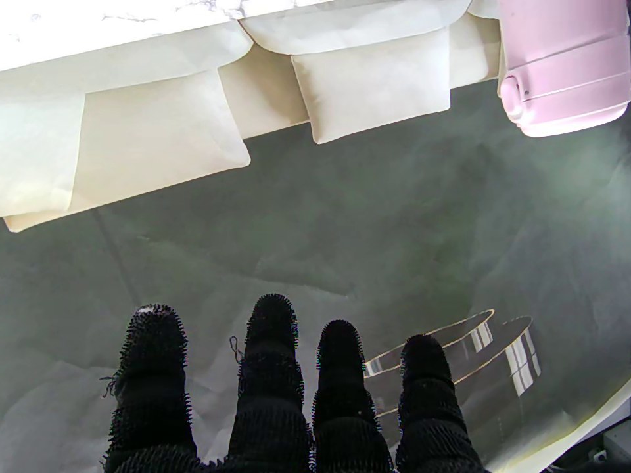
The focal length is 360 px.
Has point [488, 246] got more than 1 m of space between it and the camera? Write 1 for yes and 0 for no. 0
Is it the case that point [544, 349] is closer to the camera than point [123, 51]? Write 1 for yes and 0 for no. 0
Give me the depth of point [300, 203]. From the viewpoint of this photo, point [300, 203] is 0.639 m away.
